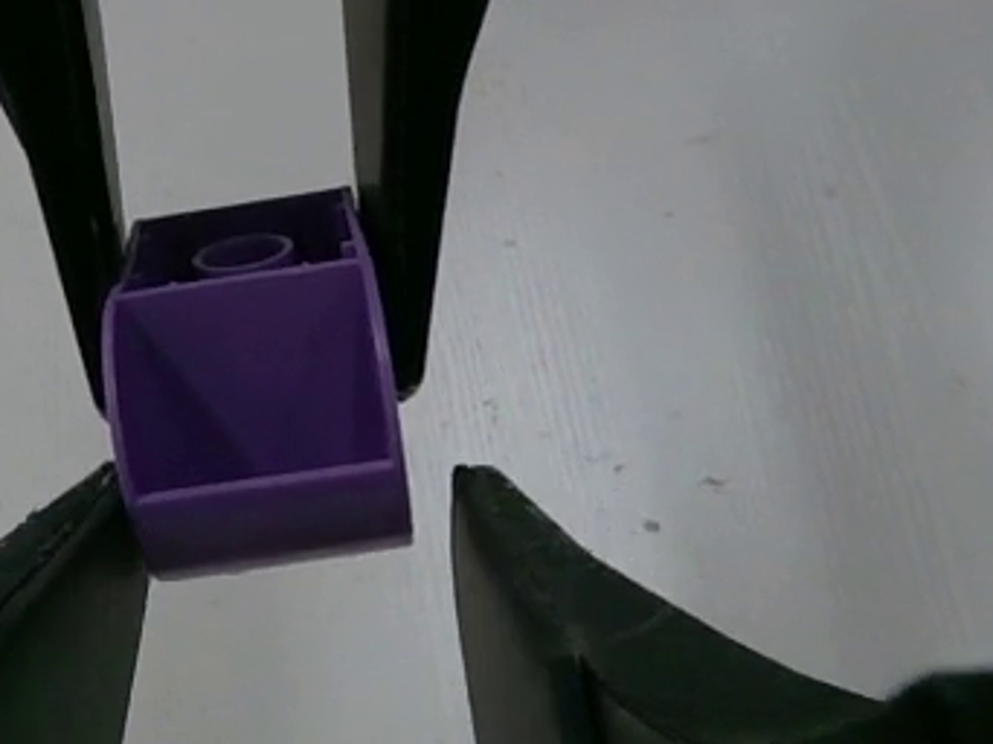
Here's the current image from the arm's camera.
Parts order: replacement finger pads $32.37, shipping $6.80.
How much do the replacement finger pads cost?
$32.37

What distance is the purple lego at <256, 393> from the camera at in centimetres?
Maybe 14.1 centimetres.

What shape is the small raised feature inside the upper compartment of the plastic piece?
It is a round ring, which looks oval from this angle.

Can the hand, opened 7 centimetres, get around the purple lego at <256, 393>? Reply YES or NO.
YES

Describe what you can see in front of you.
A hollow purple plastic piece is between dark gripper fingers above a pale, slightly speckled surface.

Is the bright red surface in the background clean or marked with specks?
It's pale grey-white, not red, with some specks.

